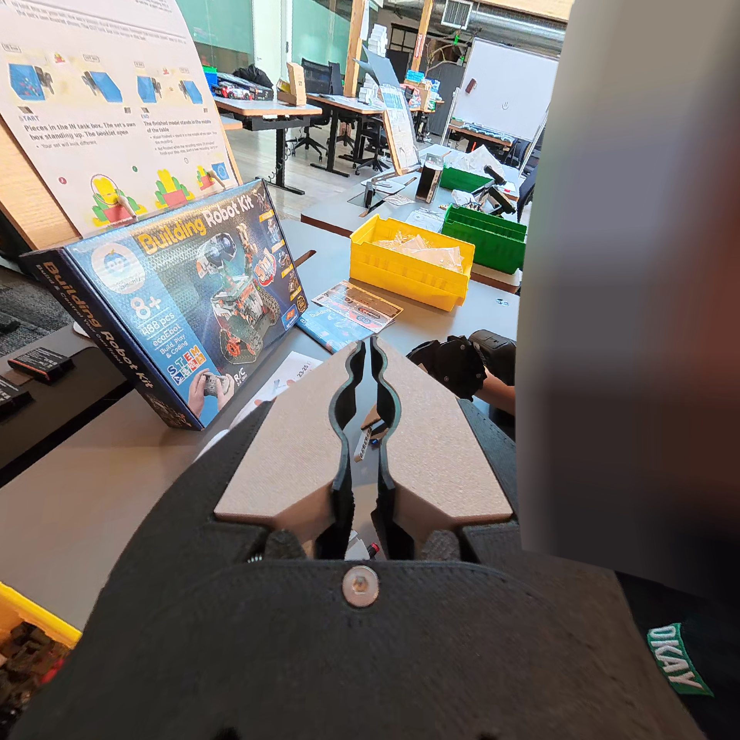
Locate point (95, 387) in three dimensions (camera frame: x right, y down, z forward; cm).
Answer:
(-36.9, 2.3, 41.7)

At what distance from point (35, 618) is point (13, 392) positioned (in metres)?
0.315

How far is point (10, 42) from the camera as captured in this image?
267 mm

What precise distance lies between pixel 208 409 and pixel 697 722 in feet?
1.582

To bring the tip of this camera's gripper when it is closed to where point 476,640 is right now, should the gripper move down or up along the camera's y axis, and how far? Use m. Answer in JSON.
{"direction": "down", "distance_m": 0.053}

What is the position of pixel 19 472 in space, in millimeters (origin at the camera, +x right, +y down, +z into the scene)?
(-385, 113, 341)

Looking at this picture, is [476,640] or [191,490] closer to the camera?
[476,640]

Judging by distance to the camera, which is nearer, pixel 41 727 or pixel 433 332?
pixel 41 727

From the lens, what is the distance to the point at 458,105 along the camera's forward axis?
325.7 centimetres

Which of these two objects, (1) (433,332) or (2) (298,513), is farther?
(1) (433,332)

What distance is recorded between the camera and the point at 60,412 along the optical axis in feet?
1.251

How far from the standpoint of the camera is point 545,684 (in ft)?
0.133

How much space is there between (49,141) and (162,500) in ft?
1.400

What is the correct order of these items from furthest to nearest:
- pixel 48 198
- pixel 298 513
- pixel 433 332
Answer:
pixel 433 332
pixel 48 198
pixel 298 513

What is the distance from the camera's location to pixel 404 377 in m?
0.106

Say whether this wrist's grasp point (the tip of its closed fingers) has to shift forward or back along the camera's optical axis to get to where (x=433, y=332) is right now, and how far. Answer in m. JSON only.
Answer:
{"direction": "forward", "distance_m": 0.516}

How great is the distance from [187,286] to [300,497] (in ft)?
1.206

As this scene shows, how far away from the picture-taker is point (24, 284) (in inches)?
61.50

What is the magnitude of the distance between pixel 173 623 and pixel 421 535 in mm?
48

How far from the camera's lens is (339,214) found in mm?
1101

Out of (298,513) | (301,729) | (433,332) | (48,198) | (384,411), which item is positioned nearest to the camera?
(301,729)

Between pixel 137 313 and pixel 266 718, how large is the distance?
35.6 cm

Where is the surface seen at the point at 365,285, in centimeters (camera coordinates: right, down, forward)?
(-1.1, -20.5, 75.4)

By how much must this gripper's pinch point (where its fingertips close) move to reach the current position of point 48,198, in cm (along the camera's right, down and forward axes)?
(-31.1, -15.2, 14.8)

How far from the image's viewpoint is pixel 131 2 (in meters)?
0.354

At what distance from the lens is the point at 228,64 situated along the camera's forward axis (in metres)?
4.430

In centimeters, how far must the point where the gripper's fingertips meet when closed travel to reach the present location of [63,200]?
37.8
